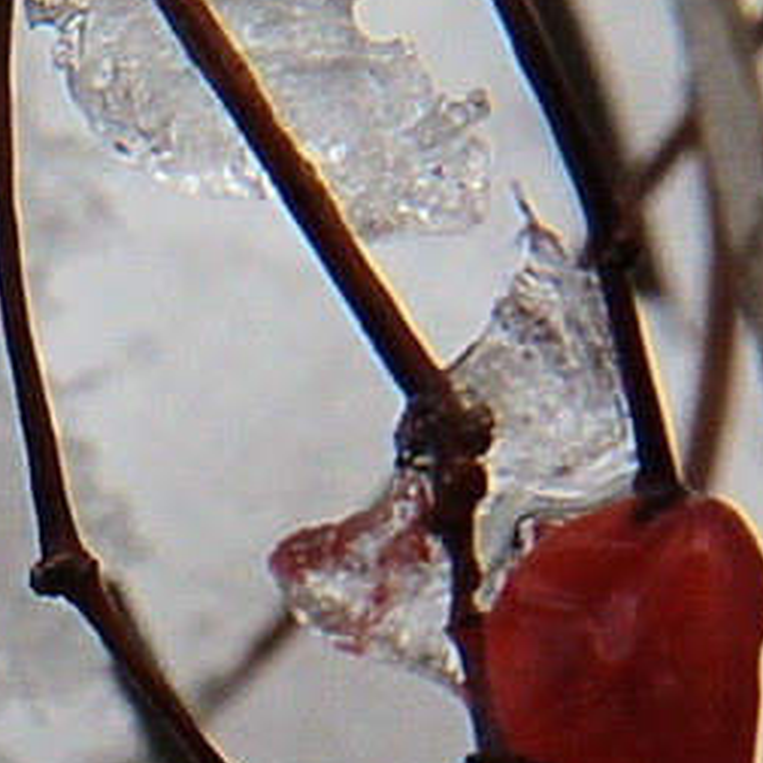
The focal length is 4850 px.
Question: Along the viewing direction, how far away is the translucent ice shard at (x=522, y=467)?
Answer: ~125 millimetres

Question: From where this photo was taken, how far away is the thin brown branch at (x=52, y=479)?
Answer: ~118 millimetres

